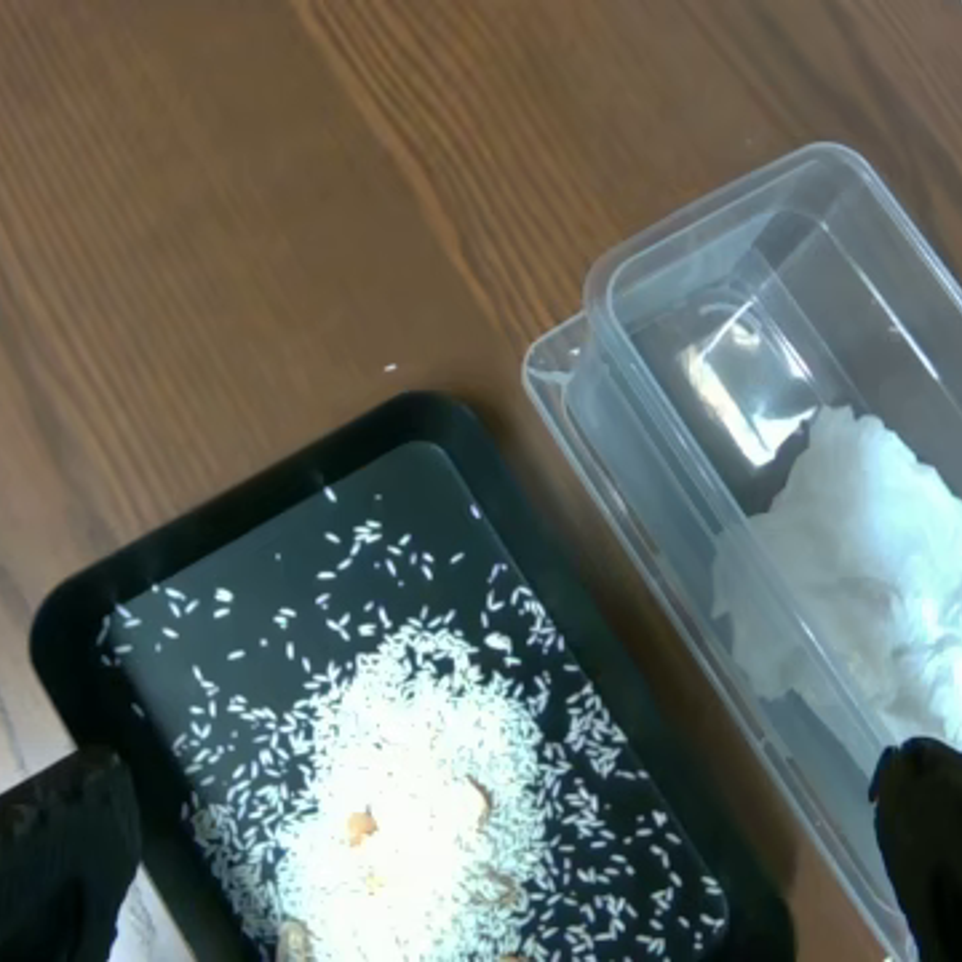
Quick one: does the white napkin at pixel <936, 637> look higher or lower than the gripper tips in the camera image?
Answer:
In the camera image, the white napkin at pixel <936, 637> appears higher than the gripper tips.
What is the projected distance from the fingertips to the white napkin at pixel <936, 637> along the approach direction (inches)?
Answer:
Still 9.1 inches.
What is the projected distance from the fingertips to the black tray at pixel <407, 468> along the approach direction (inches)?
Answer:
Still 10.8 inches.
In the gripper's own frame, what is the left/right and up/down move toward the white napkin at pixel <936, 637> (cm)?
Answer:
Shift 18.5 centimeters to the right and 14.8 centimeters down.
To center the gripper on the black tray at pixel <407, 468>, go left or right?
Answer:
The black tray at pixel <407, 468>? left.
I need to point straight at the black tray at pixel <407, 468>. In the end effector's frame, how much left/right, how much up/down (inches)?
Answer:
The in-plane displacement from the gripper axis to the black tray at pixel <407, 468> amounts to 1.6 inches to the left and 3.5 inches down.
